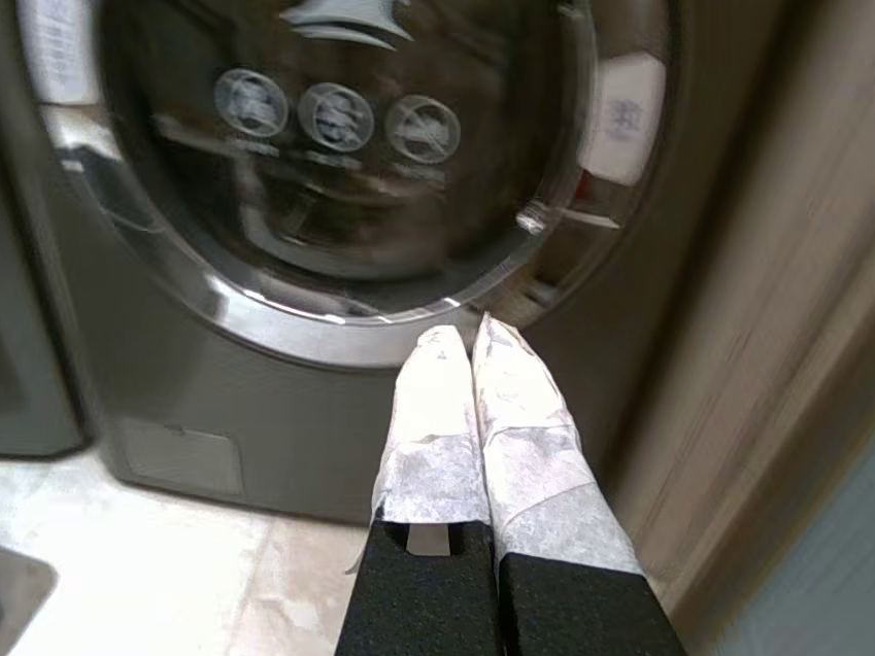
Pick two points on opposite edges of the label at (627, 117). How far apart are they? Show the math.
Real size ~ 5.8 cm
Endpoints: (592, 110), (657, 124)
Size in the image = sqrt((657 - 592)**2 + (124 - 110)**2) = 66 px
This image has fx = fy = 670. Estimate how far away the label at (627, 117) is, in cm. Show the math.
Depth = focal length * real size / size in the image = 670 * 5.8 / 66 = 58.9 cm
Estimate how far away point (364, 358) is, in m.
0.715
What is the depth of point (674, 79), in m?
0.542
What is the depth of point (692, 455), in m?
0.764
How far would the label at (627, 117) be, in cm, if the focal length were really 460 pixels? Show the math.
Depth = focal length * real size / size in the image = 460 * 5.8 / 66 = 40.4 cm
